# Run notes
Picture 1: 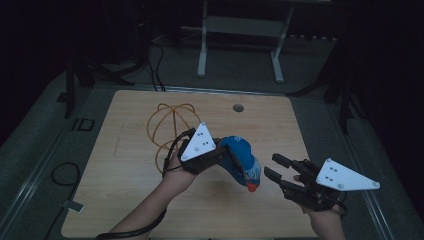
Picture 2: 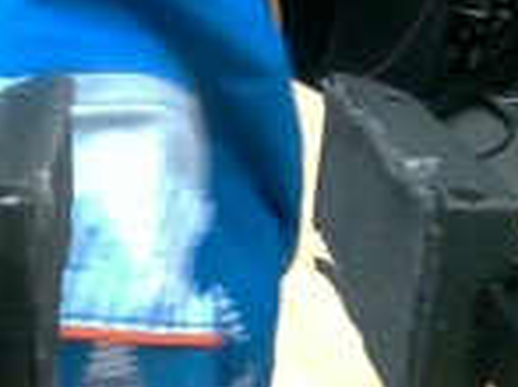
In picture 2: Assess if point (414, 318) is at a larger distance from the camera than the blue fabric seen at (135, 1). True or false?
False.

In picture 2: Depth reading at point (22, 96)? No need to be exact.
86 mm.

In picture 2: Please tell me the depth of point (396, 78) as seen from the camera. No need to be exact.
1832 mm.

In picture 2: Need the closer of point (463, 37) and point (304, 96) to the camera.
Point (304, 96).

